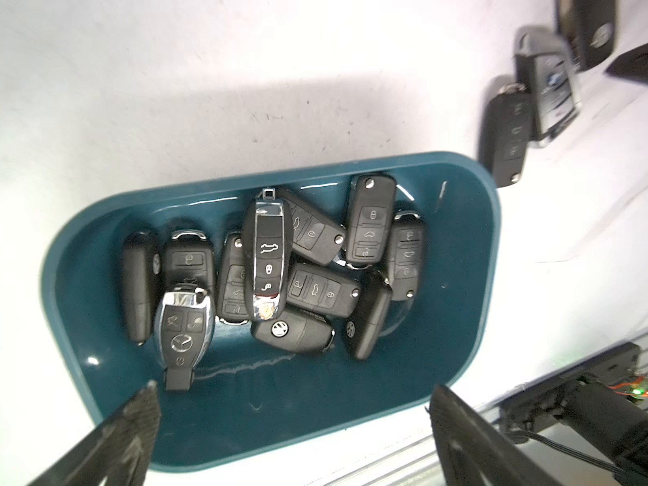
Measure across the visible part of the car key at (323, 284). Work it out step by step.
Physical span: about 3.1 cm
Edges: (315, 312), (328, 269)
Apparent span = sqrt((328 - 315)^2 + (312 - 269)^2) = 45 px
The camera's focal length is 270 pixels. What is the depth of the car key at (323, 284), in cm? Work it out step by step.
Depth = focal length * physical span / apparent span = 270 * 3.1 / 45 = 18.6 cm
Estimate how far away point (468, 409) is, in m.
0.08
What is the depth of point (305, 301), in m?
0.20
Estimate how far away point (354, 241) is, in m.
0.19
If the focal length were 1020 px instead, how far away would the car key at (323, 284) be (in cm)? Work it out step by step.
Depth = focal length * physical span / apparent span = 1020 * 3.1 / 45 = 70.3 cm
